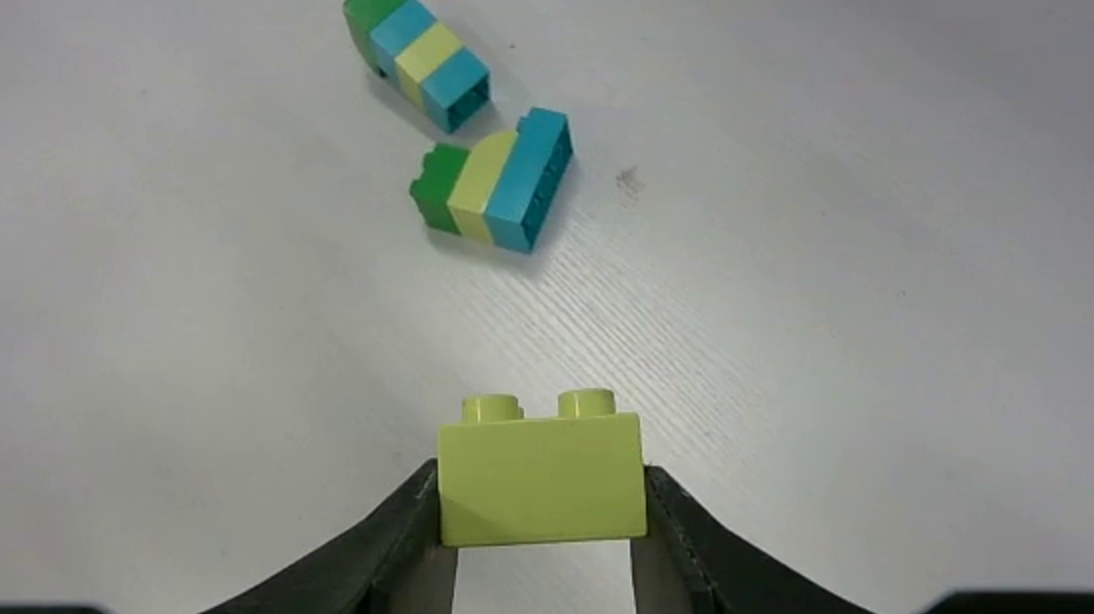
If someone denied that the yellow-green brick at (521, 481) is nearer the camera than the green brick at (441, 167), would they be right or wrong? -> wrong
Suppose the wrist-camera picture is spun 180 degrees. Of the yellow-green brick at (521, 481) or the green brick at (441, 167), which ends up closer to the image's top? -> the yellow-green brick
